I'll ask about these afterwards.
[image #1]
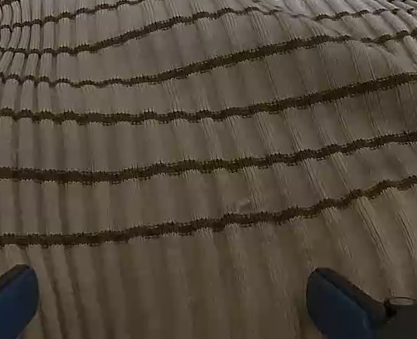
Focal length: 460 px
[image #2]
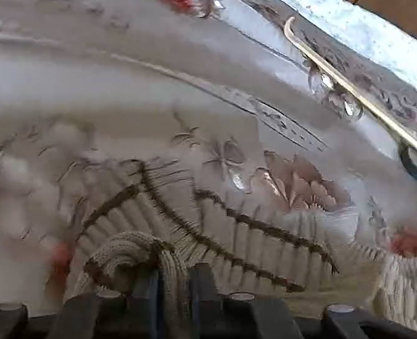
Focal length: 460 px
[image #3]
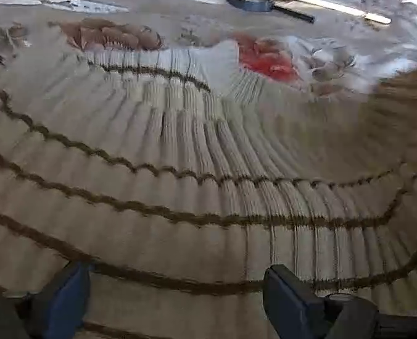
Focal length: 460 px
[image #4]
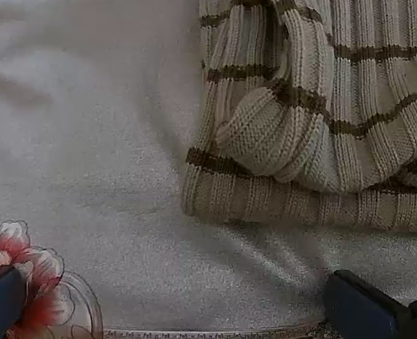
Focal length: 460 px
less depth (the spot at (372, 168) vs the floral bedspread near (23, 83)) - the spot at (372, 168)
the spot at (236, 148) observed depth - 0.13 m
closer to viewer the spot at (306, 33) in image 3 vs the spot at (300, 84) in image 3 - the spot at (300, 84) in image 3
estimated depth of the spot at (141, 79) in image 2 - 0.29 m
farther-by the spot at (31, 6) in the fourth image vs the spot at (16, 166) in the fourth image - 0.04 m
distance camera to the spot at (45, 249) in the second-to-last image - 0.17 m
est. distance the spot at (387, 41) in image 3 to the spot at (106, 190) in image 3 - 0.46 m
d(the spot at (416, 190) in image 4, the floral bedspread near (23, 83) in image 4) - 0.16 m
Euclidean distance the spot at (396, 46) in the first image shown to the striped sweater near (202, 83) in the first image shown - 0.11 m
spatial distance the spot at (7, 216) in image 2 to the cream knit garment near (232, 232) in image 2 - 0.11 m
